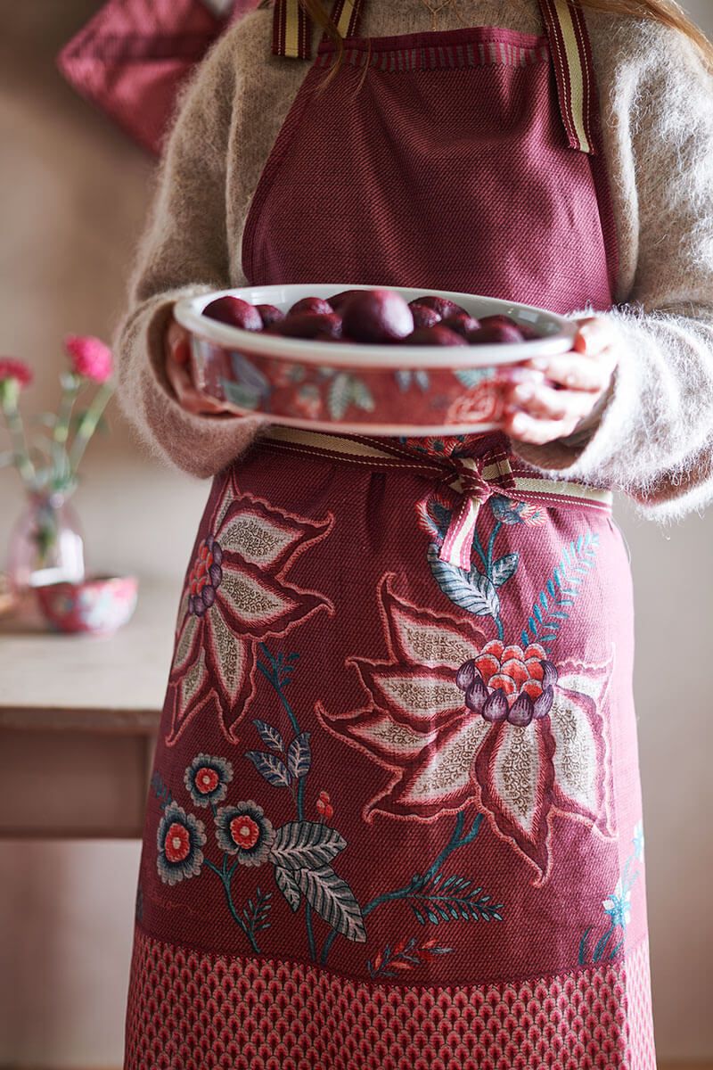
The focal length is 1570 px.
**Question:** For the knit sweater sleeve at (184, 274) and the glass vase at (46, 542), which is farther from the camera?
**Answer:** The glass vase

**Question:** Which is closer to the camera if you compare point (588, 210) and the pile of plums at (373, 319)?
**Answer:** The pile of plums at (373, 319)

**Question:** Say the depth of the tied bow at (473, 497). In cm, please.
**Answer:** 113.1 cm

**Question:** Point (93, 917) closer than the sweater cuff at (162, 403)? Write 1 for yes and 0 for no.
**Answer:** 0

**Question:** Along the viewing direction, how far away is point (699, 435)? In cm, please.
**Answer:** 112.9 cm

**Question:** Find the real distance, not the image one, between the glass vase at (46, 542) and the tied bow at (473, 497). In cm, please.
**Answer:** 92.4 cm

